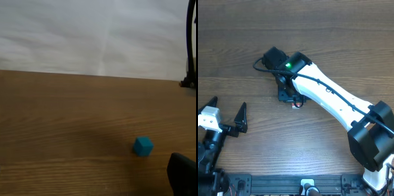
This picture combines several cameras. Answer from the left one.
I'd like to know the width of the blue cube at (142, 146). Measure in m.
About 0.04m across.

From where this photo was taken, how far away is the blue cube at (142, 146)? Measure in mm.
Approximately 342mm.

